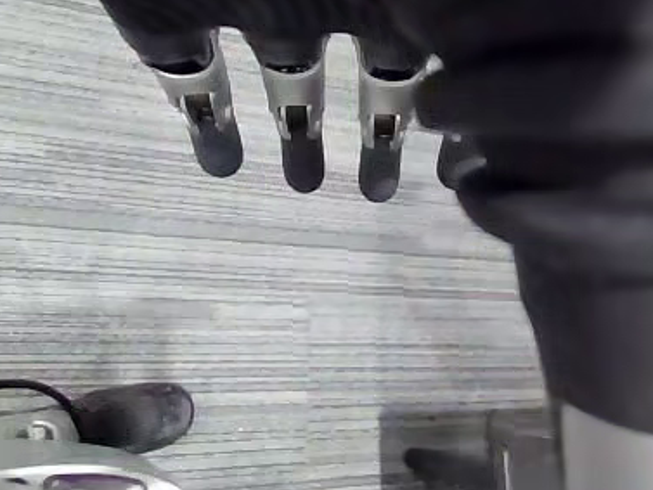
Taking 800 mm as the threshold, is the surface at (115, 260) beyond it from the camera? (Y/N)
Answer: N
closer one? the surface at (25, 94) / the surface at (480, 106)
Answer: surface at (480, 106)
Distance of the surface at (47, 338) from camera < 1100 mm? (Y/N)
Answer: Y
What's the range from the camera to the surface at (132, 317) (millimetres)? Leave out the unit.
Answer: 560
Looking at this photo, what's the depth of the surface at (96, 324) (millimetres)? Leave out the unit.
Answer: 551
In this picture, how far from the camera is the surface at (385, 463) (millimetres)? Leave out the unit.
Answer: 599
